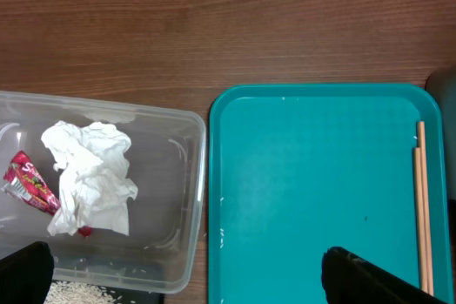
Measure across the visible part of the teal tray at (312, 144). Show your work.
Actual span ≈ 30.2 cm
Edge pixels: (209, 199), (446, 197)
Span in the image = √((446 - 209)² + (199 - 197)²) = 237 px
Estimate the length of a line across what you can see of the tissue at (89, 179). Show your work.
Actual span ≈ 12.5 cm
Edge pixels: (89, 125), (89, 226)
Span in the image = 226 - 125 = 101 px
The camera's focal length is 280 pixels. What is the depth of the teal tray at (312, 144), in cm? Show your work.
Distance = focal length · actual span / span in the image = 280 · 30.2 / 237 = 35.7 cm
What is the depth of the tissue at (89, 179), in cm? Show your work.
Distance = focal length · actual span / span in the image = 280 · 12.5 / 101 = 34.7 cm
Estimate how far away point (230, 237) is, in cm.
37.7
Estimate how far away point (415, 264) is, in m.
0.365
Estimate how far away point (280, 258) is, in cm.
37.2
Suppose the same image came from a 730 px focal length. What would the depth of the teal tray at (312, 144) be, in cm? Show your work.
Distance = focal length · actual span / span in the image = 730 · 30.2 / 237 = 93.0 cm
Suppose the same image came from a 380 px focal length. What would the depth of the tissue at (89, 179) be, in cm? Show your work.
Distance = focal length · actual span / span in the image = 380 · 12.5 / 101 = 47.0 cm
